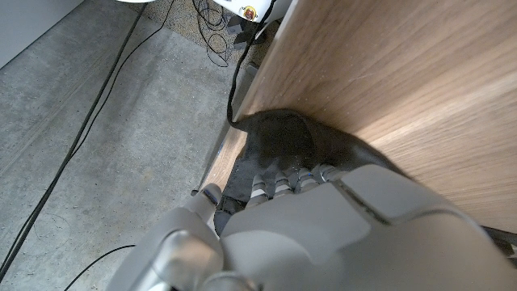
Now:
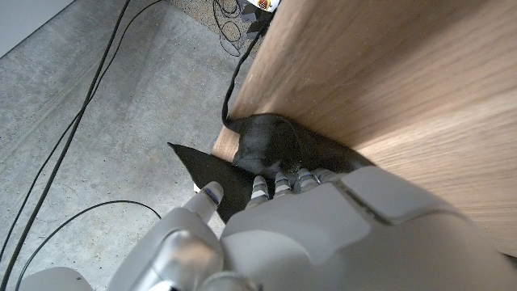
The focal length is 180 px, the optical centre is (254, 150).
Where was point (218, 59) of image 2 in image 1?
[206, 71]
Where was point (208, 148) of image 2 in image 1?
[203, 160]
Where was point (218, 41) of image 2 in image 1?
[205, 54]
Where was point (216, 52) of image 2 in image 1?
[203, 64]
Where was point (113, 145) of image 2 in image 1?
[104, 167]
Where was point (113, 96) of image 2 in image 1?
[101, 117]
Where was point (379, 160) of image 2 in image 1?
[390, 151]
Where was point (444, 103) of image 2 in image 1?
[457, 86]
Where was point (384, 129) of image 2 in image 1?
[397, 119]
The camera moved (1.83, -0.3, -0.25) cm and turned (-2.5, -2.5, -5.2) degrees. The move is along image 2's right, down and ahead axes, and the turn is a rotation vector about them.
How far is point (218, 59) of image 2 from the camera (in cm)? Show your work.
In image 1: (206, 71)
Lens distortion: small, but non-square pixels can throw off triangulation
Depth ≈ 103.6 cm
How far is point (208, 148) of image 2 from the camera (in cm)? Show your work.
In image 1: (203, 160)
Lens distortion: small
With the camera's turn undone = (203, 160) rotated by (2.5, 2.5, 5.2) degrees = (211, 148)
Disparity in x = 211 - 208 = 3 px, too small to triangulate
Depth ≈ 88.0 cm
